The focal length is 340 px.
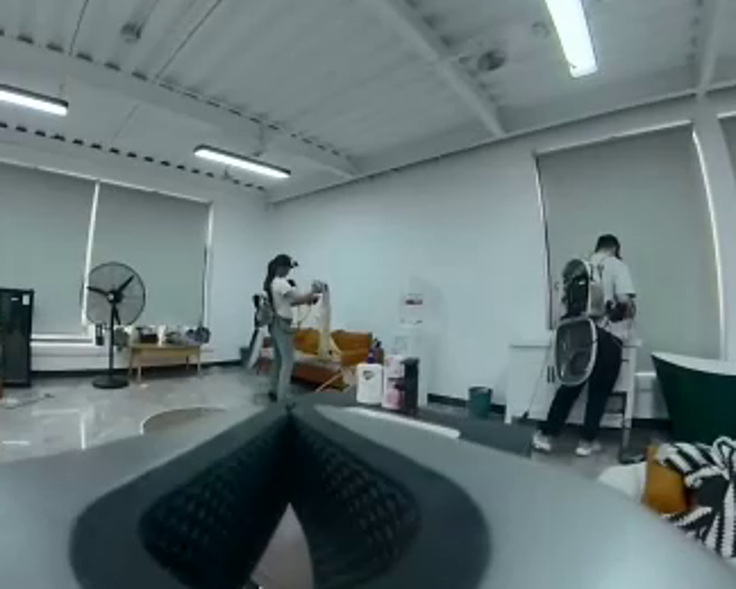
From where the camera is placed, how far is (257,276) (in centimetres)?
518.7

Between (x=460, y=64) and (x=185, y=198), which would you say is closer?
(x=460, y=64)

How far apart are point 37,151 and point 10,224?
966mm

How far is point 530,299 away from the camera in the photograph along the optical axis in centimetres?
320.0

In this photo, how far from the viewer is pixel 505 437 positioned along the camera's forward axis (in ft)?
3.026

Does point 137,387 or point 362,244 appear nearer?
point 137,387

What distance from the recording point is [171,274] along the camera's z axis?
418.3 cm

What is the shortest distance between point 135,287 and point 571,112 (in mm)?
4620

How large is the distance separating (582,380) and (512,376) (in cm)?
67.1

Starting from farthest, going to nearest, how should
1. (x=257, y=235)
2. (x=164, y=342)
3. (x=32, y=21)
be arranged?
(x=257, y=235) > (x=164, y=342) > (x=32, y=21)

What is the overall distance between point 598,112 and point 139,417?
469.2cm

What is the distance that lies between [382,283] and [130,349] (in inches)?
123.40

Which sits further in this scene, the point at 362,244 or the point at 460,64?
the point at 362,244

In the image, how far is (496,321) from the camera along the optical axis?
11.037 feet

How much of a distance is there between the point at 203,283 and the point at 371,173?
2.807 m

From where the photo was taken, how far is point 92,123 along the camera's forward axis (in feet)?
8.204

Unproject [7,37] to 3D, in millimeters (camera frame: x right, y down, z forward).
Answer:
(-2374, -1682, 1101)

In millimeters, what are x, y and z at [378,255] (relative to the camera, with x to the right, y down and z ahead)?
(130, -460, 4145)

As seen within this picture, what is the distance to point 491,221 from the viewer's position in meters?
3.386

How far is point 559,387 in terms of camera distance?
7.993 feet

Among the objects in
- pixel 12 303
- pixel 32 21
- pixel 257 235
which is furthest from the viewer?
pixel 257 235

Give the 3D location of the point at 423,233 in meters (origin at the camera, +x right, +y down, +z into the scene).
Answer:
(0.629, -0.670, 3.808)

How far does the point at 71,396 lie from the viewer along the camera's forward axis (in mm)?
2519
